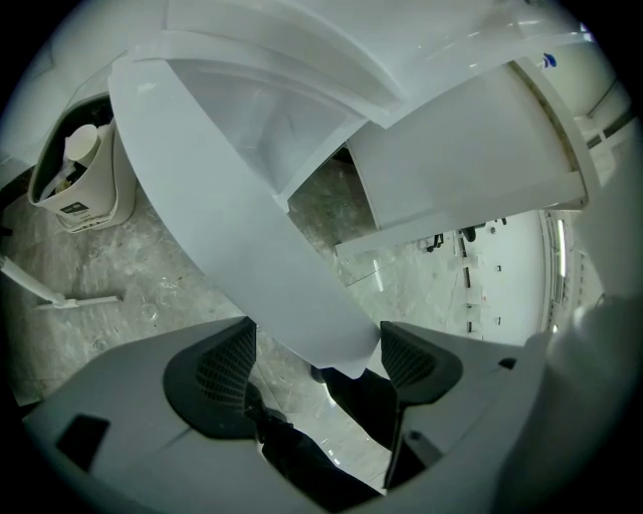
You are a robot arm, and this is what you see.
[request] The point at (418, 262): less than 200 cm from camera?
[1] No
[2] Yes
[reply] 2
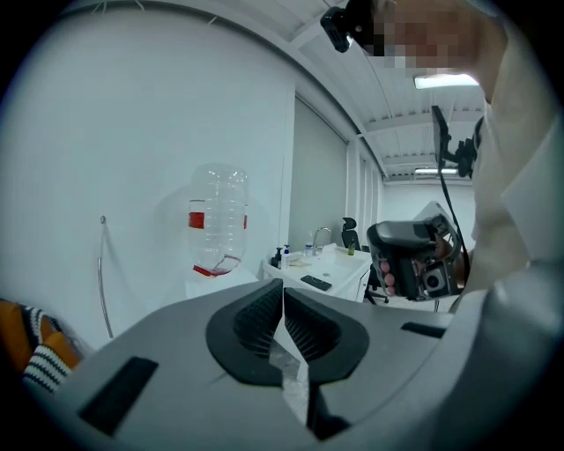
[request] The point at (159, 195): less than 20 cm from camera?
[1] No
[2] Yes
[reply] 1
